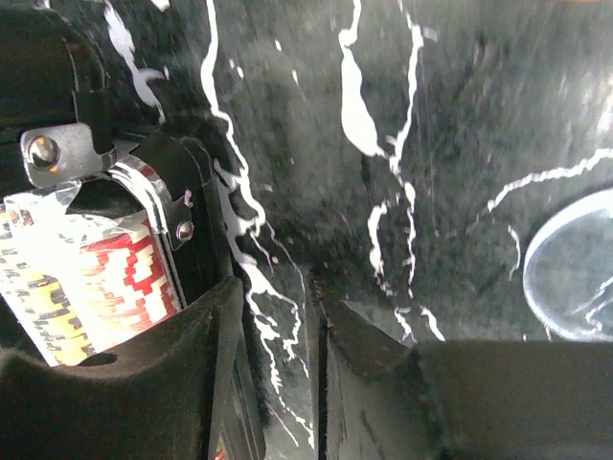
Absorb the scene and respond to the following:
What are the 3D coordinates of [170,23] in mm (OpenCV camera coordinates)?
(-37, -57, 112)

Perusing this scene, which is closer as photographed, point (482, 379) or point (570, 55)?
point (482, 379)

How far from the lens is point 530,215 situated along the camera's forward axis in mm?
105

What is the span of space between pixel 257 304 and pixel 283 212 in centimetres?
5.3

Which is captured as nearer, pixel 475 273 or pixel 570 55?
pixel 570 55

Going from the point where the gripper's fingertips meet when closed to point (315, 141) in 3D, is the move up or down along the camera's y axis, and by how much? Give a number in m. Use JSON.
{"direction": "up", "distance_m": 0.044}

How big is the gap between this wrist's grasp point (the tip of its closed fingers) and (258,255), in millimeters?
12

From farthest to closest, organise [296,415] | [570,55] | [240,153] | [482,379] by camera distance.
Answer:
[296,415] > [240,153] > [570,55] > [482,379]

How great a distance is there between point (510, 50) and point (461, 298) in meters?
0.072

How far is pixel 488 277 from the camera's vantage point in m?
0.121

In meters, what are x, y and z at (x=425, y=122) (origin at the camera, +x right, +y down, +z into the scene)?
(0.029, -0.026, 0.102)

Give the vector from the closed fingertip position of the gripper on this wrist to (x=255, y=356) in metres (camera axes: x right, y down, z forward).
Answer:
(-0.010, 0.041, 0.048)

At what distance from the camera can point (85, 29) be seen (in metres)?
0.123

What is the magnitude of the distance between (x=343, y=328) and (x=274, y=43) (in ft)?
0.235

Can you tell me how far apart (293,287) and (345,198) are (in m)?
0.048

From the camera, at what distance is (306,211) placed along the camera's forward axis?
0.133 m

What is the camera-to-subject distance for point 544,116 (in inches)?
3.59

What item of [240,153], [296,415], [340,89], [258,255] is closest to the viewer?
[340,89]

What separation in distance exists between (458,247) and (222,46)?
8.5 centimetres

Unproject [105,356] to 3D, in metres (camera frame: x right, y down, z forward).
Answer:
(-0.036, 0.023, 0.073)

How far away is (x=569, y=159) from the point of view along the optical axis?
0.094 m

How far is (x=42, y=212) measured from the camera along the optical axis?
0.112m

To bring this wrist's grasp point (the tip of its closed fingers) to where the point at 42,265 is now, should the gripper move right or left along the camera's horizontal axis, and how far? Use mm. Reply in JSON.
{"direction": "left", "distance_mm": 67}

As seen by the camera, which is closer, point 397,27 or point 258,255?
point 397,27

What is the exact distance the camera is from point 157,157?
0.115m

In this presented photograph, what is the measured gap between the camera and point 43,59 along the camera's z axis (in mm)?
88
